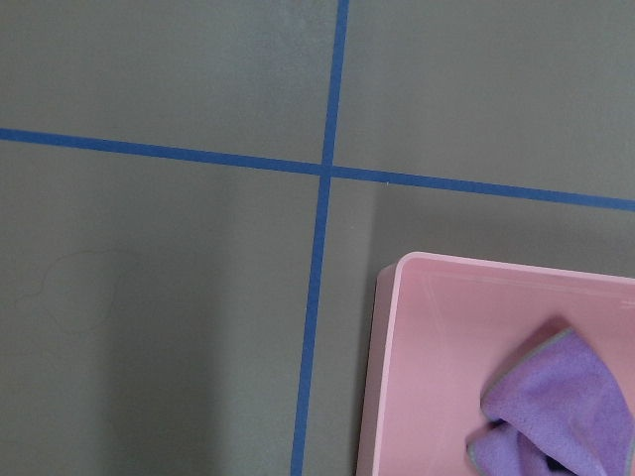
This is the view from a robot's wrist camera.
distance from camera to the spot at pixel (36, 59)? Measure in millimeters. Around 397 mm
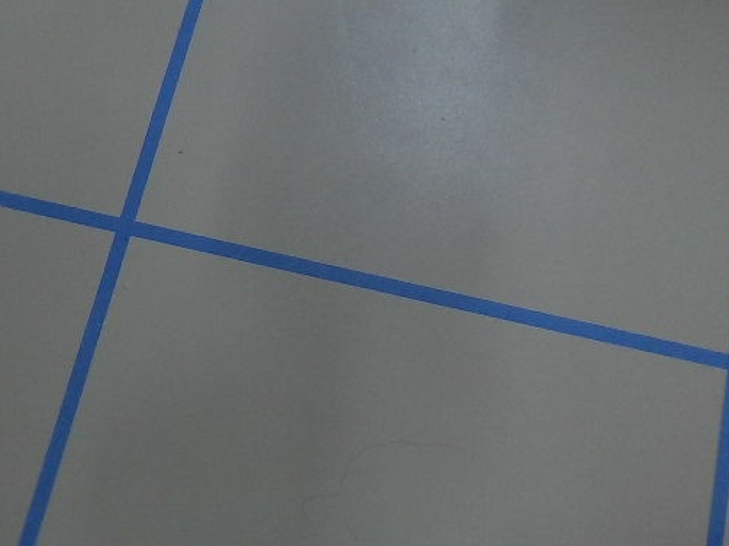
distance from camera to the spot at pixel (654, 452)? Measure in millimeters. Around 414 mm
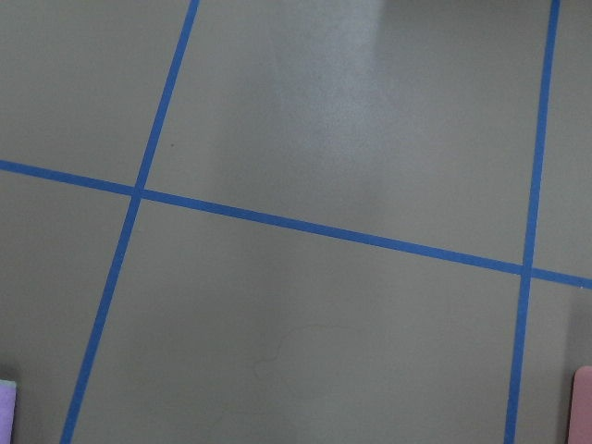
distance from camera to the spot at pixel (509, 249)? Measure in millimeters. Around 430 mm
